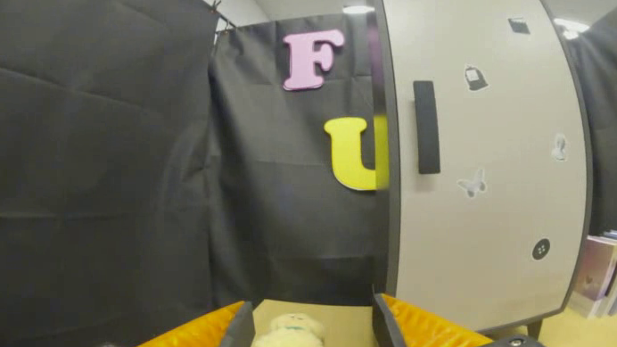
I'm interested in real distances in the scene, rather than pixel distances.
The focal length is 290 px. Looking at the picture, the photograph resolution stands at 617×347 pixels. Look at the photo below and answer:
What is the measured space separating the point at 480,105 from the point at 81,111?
0.948 meters

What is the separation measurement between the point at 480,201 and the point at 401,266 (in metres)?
0.174

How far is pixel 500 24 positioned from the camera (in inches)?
13.87

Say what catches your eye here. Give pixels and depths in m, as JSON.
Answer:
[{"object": "dark handle", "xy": [424, 127], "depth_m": 0.409}, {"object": "soft white toy", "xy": [290, 342], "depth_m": 0.499}, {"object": "tall cabinet", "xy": [485, 139], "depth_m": 0.387}]

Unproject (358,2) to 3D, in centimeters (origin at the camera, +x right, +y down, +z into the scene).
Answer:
(58.3, -217.4, 263.4)

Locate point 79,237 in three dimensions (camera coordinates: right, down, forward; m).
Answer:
(-0.619, 0.217, 0.575)

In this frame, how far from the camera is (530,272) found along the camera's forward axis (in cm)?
37.2

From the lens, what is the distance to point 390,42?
0.434 m

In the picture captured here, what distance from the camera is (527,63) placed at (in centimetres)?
33.8

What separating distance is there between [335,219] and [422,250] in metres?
0.631

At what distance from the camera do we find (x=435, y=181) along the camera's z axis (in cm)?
41.9

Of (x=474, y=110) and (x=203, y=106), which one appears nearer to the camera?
(x=474, y=110)

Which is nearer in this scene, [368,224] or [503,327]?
[503,327]

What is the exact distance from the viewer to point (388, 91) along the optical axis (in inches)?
17.27

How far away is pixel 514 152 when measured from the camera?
1.218 feet

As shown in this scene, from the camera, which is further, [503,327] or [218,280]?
[218,280]

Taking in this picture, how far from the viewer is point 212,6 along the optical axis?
1.212 meters

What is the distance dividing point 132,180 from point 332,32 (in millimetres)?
1141
